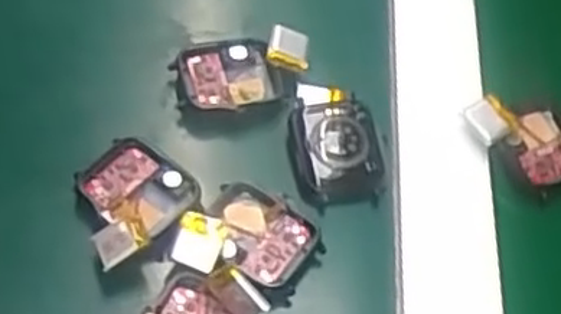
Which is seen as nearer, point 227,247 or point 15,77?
point 227,247

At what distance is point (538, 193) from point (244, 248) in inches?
5.11

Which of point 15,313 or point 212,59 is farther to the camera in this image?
point 212,59

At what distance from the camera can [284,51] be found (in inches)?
16.02

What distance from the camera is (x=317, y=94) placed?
400mm

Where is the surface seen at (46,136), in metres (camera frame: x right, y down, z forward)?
(-0.098, -0.009, 0.384)

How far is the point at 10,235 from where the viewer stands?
358 mm

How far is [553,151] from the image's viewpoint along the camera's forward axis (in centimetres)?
40.8

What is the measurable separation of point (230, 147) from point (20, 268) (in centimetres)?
10.6

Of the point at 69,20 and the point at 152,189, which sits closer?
the point at 152,189

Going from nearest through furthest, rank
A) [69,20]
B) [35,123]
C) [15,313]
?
[15,313]
[35,123]
[69,20]

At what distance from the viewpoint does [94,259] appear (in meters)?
0.36

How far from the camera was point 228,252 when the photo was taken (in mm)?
349

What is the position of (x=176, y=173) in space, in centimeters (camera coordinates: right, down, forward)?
(-4.2, 0.7, 36.8)

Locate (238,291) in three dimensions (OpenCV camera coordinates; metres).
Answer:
(-0.015, 0.048, 0.330)

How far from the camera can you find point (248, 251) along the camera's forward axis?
356 mm

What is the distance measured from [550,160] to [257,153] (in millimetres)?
125

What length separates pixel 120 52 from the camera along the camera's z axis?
41.4 centimetres

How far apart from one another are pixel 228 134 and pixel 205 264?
0.08 m

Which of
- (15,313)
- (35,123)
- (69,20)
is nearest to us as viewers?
(15,313)

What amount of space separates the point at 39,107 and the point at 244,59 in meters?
0.09

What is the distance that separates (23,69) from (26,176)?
0.182 ft

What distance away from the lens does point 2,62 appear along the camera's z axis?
0.40 meters
